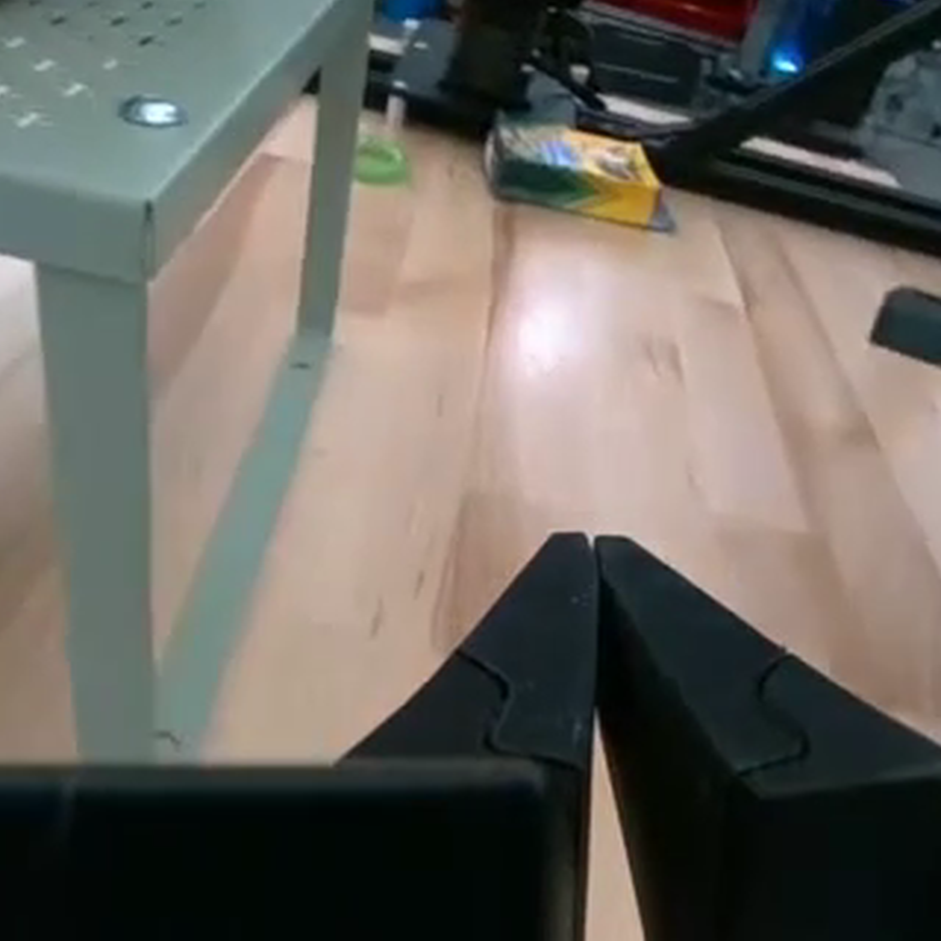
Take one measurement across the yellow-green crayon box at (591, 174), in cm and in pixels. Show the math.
True size: about 10.4 cm
Endpoints: (487, 153), (660, 188)
Size in pixels = sqrt((660 - 487)^2 + (188 - 153)^2) = 177 px
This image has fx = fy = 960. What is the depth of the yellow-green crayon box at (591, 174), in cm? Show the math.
Distance = focal length * true size / size in pixels = 960 * 10.4 / 177 = 56.4 cm
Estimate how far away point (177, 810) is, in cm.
3.5
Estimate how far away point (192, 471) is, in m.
0.31
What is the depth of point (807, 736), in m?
0.06
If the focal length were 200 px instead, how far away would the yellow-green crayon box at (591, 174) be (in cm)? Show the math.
Distance = focal length * true size / size in pixels = 200 * 10.4 / 177 = 11.8 cm
